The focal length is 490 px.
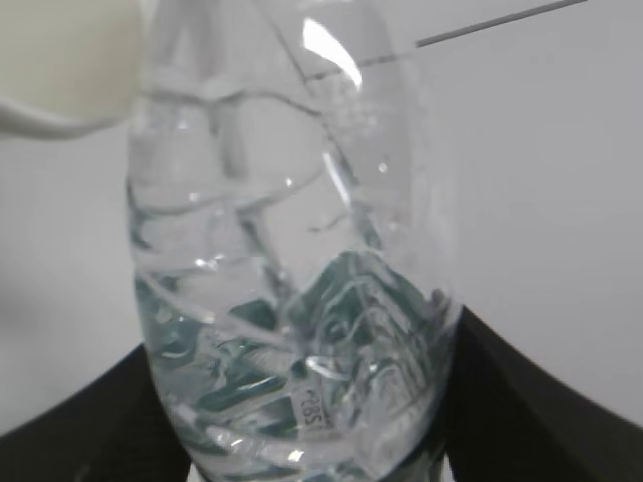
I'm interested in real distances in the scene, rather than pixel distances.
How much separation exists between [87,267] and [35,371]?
2.39 inches

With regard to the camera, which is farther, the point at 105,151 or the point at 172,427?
the point at 105,151

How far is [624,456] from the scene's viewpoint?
0.06 metres

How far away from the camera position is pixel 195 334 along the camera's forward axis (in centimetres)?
10.0

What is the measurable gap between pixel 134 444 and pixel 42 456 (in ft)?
0.04

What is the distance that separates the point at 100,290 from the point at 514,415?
249mm

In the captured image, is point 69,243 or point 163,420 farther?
point 69,243

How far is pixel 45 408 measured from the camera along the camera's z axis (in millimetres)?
222

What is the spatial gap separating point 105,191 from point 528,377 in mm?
270

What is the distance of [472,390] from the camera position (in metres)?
0.09

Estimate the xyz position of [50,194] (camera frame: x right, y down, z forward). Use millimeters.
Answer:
(-139, -14, 253)

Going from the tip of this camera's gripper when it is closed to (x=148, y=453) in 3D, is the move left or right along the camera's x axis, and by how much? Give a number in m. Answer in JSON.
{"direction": "left", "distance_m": 0.025}

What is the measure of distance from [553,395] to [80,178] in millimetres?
267

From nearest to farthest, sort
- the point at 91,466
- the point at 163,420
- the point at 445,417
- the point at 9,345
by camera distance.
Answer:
the point at 91,466
the point at 163,420
the point at 445,417
the point at 9,345

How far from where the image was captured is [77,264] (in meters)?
0.26

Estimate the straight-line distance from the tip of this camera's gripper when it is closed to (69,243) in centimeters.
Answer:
18.8

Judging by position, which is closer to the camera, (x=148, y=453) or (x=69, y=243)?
(x=148, y=453)

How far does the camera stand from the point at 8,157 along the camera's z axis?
0.23m

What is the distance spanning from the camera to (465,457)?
0.09m

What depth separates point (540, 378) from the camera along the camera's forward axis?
0.08 meters

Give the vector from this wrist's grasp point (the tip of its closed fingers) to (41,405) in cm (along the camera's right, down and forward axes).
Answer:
(-12.4, 5.6, 9.9)

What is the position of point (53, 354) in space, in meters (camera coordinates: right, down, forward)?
(-0.127, 0.062, 0.233)

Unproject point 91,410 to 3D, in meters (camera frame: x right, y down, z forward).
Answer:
(-0.034, 0.028, 0.074)

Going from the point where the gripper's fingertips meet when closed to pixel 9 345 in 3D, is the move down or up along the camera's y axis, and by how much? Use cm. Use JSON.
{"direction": "down", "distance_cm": 2.7}

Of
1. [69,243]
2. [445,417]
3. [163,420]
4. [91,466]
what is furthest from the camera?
[69,243]

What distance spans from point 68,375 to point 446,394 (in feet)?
0.67

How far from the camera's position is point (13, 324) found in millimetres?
216
